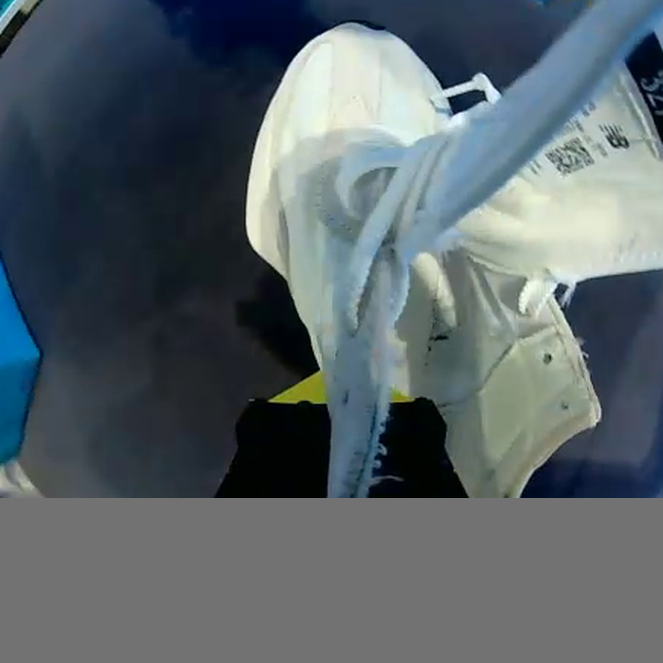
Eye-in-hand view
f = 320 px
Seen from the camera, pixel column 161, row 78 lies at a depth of 24 cm.
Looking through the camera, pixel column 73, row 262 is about 23 cm away.
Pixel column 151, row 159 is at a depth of 23 cm.
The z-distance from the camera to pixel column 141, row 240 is 23 cm.
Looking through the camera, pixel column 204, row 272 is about 22 cm away.
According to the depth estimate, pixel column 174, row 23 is 24 cm from the camera.
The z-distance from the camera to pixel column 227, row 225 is 22 cm.
